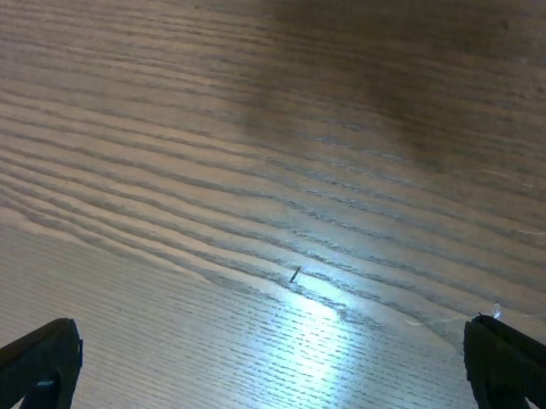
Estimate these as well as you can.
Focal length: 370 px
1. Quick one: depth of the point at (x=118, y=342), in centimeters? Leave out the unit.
23.8
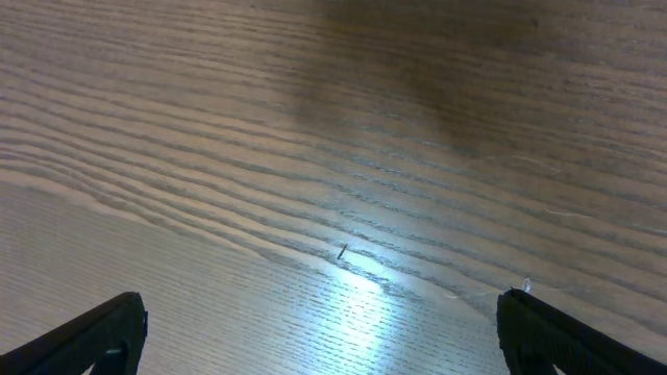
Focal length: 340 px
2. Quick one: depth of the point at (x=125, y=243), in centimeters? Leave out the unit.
23.4
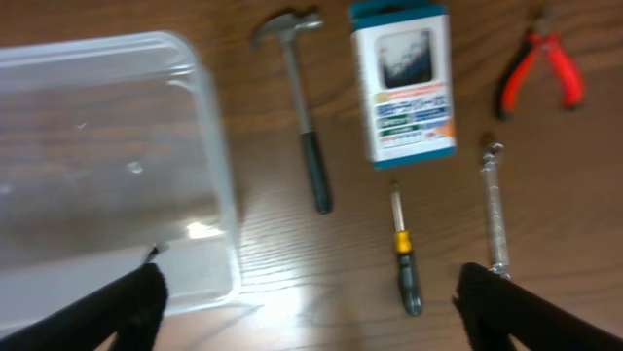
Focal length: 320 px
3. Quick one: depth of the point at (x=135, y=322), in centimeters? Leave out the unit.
8.1
